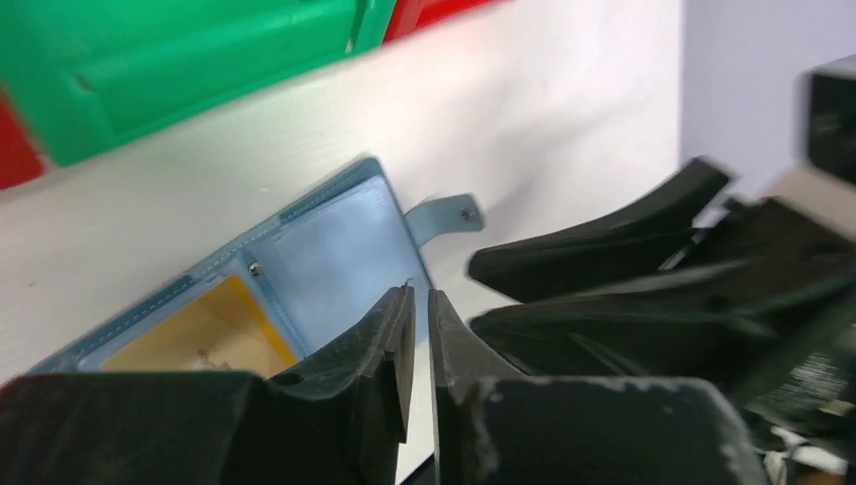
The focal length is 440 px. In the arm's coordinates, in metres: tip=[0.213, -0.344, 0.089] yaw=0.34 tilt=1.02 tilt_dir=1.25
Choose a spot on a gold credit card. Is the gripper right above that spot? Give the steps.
Gold credit card: at (218, 333)
Spot straight below the gripper: (314, 266)
Gap right in the image: about -0.043 m
Gap up in the image: about -0.022 m
Image right, in the arm's axes = (cos(yaw), sin(yaw)) = (cos(0.34), sin(0.34)) = (0.943, 0.333)
Image up, in the arm's axes = (-sin(yaw), cos(yaw)) = (-0.333, 0.943)
Move = gap right * image right + gap up * image up = -0.043 * (0.943, 0.333) + (-0.022) * (-0.333, 0.943) = (-0.033, -0.035) m
New position = tip + move = (0.213, -0.344) + (-0.033, -0.035) = (0.180, -0.379) m
Length of the move = sqrt((-0.033)^2 + (-0.035)^2) = 0.048 m
Lined up (within 0.02 m)? 0.048 >= 0.02, so no
